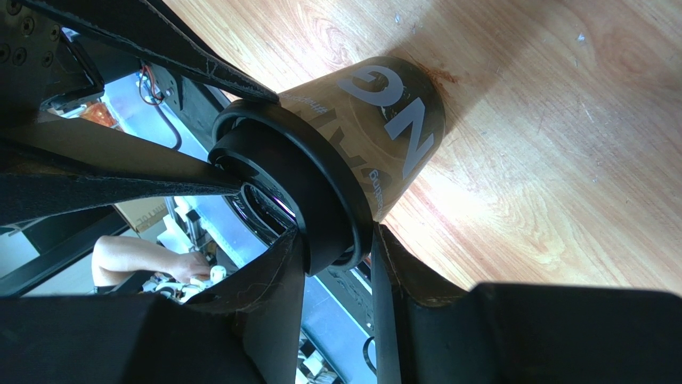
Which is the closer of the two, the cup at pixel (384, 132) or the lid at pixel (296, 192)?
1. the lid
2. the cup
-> 1
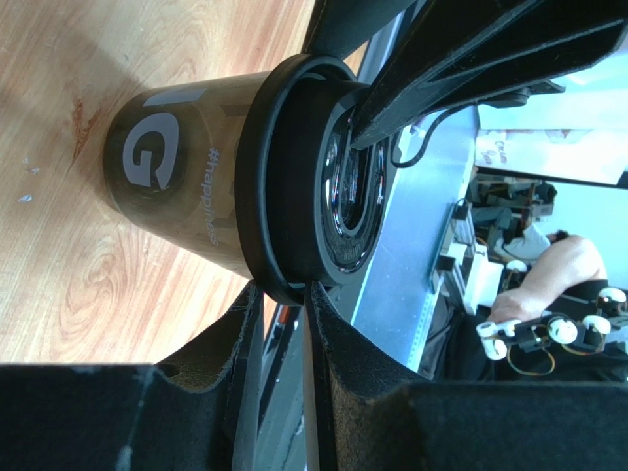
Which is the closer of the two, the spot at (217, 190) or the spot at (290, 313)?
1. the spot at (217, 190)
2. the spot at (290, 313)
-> 1
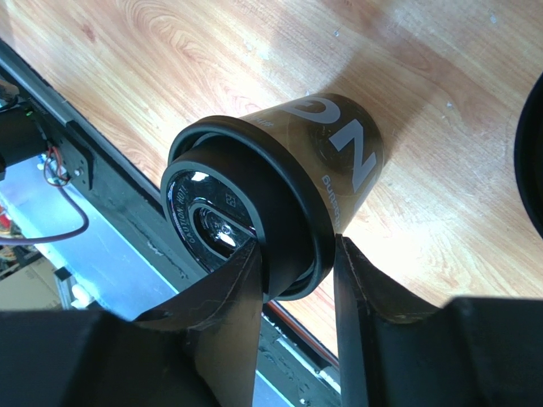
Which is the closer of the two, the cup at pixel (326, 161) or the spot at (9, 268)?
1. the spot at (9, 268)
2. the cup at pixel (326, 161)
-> 2
